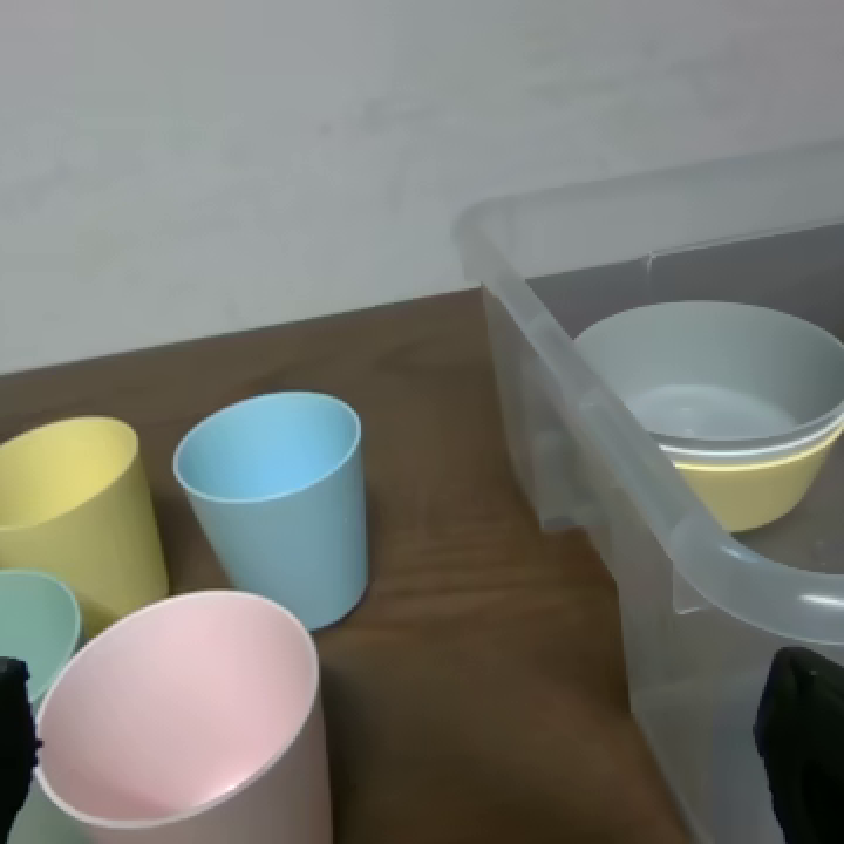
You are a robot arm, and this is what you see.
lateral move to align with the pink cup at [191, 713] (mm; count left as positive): 60
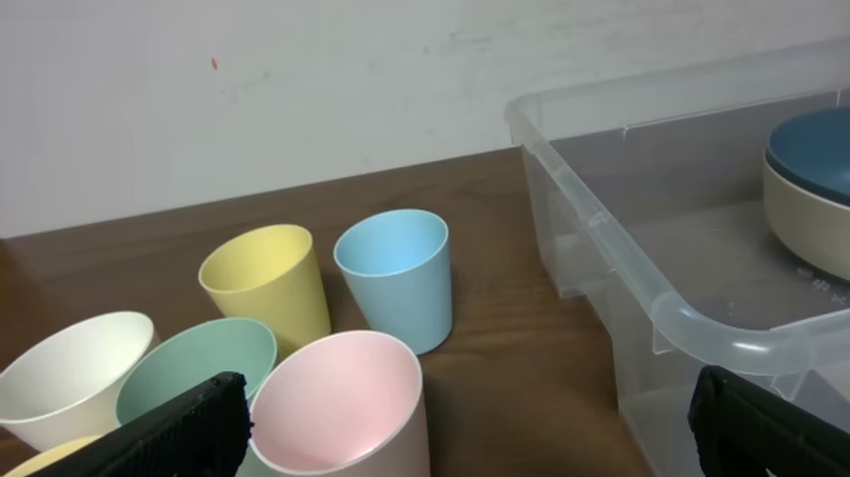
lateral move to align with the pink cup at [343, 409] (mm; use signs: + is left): 61
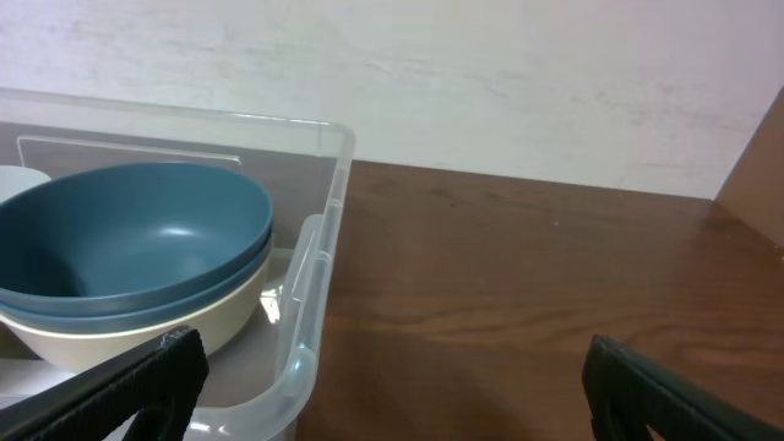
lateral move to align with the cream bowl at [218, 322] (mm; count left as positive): 106
